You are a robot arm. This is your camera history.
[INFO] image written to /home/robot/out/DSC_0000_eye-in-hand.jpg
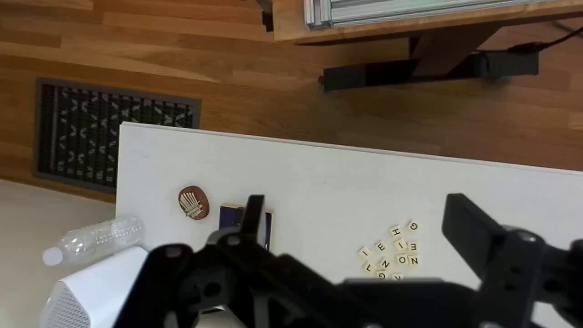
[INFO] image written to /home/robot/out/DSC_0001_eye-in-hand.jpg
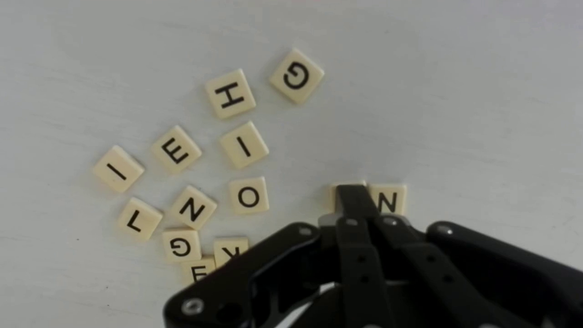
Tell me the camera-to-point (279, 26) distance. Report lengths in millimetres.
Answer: approximately 148 millimeters
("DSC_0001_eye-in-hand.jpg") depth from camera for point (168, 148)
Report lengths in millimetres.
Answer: approximately 162 millimeters
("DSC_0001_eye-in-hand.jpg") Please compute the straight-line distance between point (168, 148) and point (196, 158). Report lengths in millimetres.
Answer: approximately 14 millimeters
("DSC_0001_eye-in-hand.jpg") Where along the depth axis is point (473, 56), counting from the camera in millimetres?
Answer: approximately 153 millimeters
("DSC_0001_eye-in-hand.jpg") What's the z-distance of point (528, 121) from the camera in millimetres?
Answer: approximately 164 millimeters
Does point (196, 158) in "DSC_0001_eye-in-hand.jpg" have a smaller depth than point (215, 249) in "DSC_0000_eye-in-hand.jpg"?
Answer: no
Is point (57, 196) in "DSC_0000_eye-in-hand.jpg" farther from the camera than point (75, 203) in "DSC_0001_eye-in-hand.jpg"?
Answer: yes
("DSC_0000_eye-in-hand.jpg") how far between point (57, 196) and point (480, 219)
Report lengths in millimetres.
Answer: approximately 1700 millimeters
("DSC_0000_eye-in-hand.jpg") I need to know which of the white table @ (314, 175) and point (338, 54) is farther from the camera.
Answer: point (338, 54)
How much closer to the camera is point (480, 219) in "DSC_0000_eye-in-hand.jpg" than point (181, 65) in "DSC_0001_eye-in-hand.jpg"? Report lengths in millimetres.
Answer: 21 millimeters
